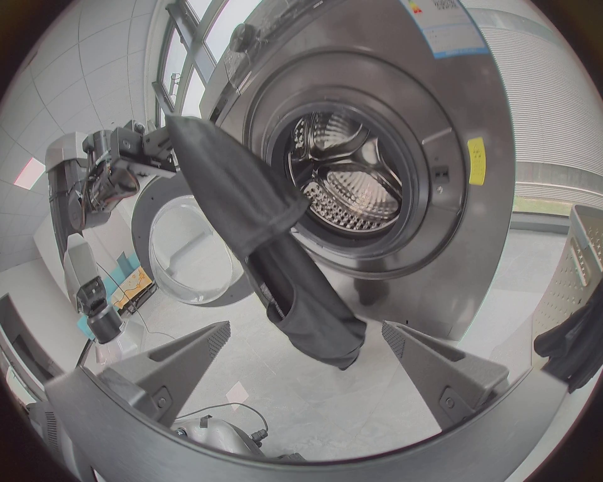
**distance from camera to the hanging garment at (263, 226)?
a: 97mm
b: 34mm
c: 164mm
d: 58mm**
c: 164mm

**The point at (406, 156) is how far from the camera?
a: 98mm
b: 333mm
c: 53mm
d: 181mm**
d: 181mm

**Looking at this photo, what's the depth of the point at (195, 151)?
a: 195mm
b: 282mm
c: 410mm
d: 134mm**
d: 134mm

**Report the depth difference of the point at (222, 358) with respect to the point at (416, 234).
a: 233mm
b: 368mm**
b: 368mm

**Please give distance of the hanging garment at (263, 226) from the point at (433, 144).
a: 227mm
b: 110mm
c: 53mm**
a: 227mm

